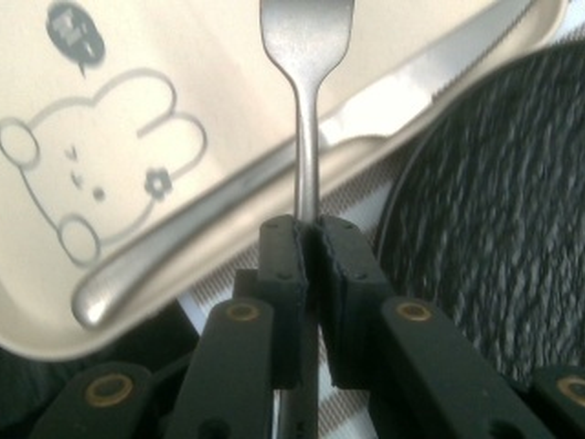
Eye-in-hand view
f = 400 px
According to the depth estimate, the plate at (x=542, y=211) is six inches from the camera.
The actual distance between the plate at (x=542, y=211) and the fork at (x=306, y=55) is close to four inches.
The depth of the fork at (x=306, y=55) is four inches.
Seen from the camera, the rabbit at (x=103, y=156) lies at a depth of six inches.
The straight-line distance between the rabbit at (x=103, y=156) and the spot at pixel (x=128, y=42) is two inches.
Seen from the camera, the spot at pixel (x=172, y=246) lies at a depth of six inches.
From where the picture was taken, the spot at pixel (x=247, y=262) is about six inches away.
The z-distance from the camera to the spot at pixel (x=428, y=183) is six inches.
